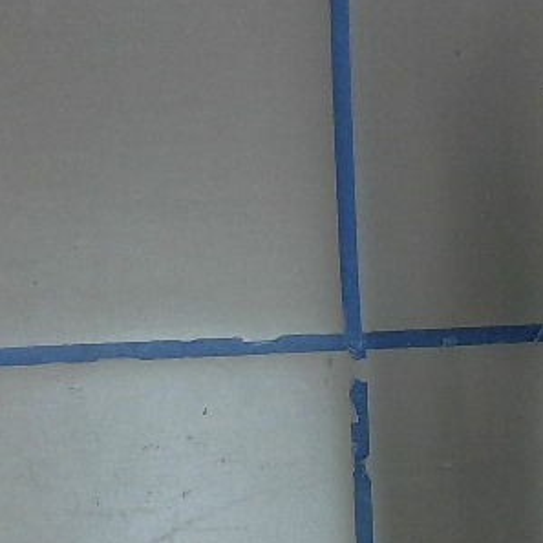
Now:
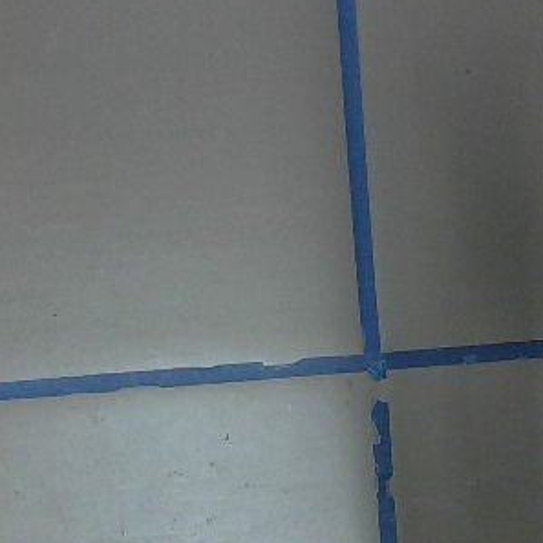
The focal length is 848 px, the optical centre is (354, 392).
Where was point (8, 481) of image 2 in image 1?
out of view
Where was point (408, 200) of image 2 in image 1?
[394, 179]
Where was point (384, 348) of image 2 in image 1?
[365, 328]
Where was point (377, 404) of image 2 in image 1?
[356, 384]
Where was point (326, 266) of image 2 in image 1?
[309, 242]
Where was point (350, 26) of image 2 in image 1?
[340, 1]
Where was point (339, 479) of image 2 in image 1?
[316, 457]
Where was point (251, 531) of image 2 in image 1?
[227, 506]
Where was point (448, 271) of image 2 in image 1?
[432, 252]
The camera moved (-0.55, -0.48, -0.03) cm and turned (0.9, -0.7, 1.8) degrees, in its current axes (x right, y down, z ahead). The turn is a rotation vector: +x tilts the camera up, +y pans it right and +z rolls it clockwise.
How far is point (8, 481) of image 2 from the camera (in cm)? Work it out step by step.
Same point in image 1: out of view, so can't triangulate
Estimated depth ≈ 48.2 cm
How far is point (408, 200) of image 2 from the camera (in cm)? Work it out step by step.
Same point in image 1: (394, 179)
Lens distortion: small
Corrected for the turn = (394, 179) rotated by (-0.9, 0.7, -1.8) degrees = (398, 192)
Parallax in x = 398 − 408 = -10 px
Pixels from centre = 398 − 354 = 44 px
Depth = (focal length × move right − pixels from centre × move ahead) ÷ parallax = (848 × (-0.55) − 44 × (-0.03)) ÷ (-10) = (-466.4 − (-1.32)) ÷ (-10) = -465.08 ÷ (-10) = 46.5 cm
